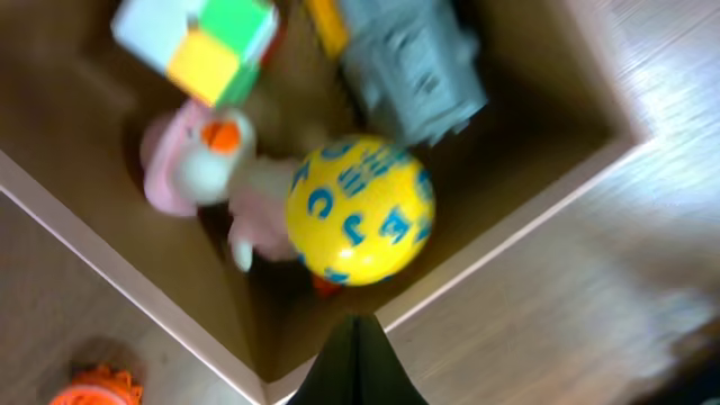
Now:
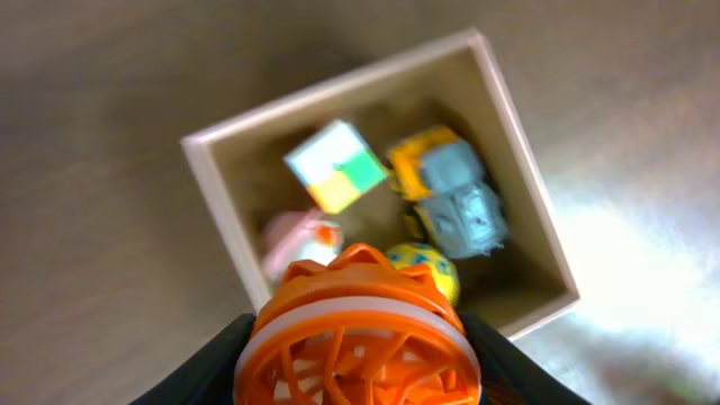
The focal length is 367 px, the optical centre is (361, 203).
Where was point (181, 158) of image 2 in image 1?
out of view
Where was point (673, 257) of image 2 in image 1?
out of view
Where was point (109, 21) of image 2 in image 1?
out of view
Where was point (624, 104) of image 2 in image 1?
out of view
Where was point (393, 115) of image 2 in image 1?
out of view
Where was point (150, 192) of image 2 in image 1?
out of view
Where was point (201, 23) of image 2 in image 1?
out of view
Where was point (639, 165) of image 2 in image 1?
out of view
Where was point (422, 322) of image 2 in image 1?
moved
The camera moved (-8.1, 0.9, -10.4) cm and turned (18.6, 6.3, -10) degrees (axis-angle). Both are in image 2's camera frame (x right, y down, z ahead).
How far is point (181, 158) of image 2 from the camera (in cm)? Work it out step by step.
Same point in image 1: out of view, so can't triangulate
Depth ≈ 29.7 cm
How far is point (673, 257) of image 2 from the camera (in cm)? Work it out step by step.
Same point in image 1: out of view, so can't triangulate
Depth ≈ 36.8 cm
